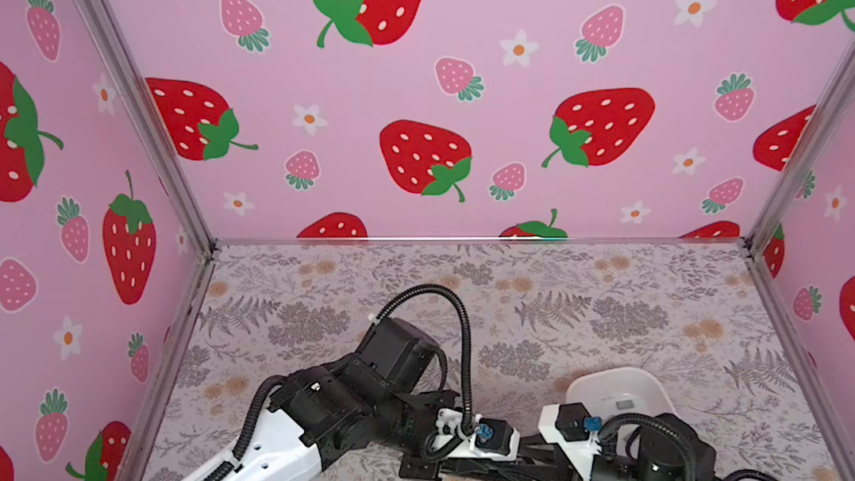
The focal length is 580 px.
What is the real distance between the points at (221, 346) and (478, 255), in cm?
53.6
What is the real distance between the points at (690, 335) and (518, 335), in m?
0.323
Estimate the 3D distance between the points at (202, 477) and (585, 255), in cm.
92.7
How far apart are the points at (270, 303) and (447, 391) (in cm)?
60.5
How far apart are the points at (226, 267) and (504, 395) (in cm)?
63.4
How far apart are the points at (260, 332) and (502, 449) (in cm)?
67.4
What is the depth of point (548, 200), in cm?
120.6
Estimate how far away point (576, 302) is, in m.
1.144
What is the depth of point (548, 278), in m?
1.178
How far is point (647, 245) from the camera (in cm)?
123.6
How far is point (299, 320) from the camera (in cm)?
111.5
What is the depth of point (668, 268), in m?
1.195
